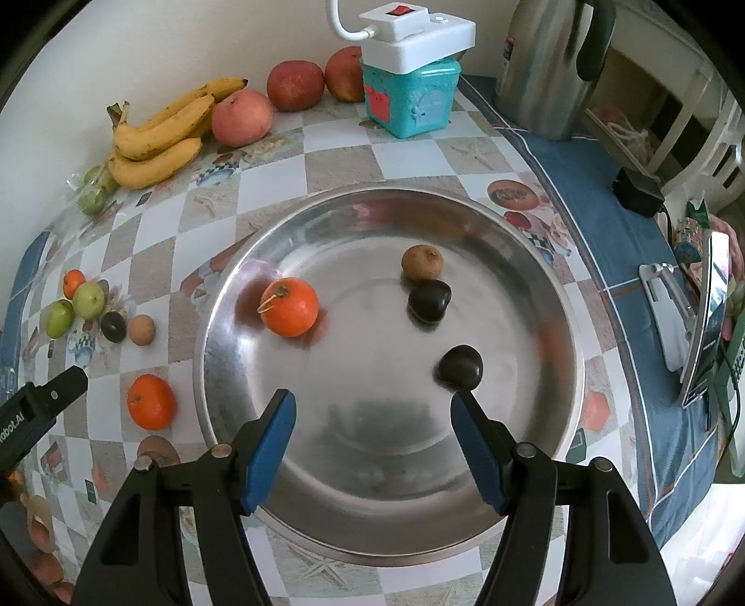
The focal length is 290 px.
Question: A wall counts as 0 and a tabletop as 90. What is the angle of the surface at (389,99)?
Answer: Approximately 2°

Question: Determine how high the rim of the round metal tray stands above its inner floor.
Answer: Approximately 3.2 cm

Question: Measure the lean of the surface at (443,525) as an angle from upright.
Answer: Approximately 27°

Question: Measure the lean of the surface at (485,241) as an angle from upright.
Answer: Approximately 35°

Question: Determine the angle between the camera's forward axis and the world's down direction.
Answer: Approximately 23°

